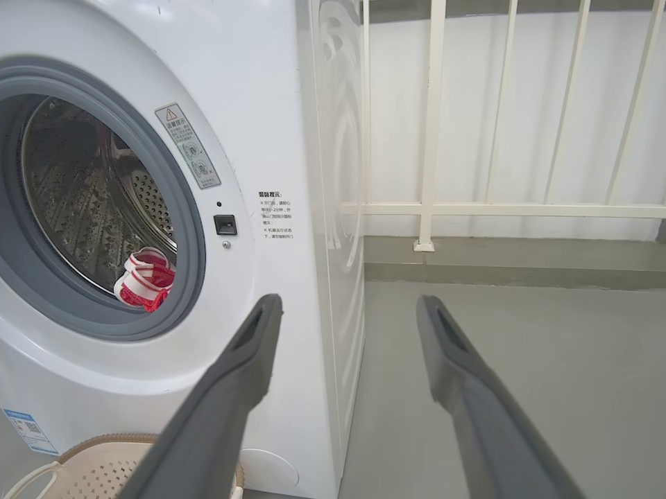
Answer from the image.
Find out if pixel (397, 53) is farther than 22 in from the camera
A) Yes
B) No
A)
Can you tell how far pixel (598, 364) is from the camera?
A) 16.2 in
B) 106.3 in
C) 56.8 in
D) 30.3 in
D)
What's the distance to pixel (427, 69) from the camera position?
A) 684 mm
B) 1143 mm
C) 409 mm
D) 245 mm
B)
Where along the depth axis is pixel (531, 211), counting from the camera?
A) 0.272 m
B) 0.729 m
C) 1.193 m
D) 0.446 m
C)
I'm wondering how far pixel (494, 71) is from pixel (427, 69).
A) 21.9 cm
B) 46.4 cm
A)
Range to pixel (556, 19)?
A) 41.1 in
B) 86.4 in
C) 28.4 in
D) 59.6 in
A)
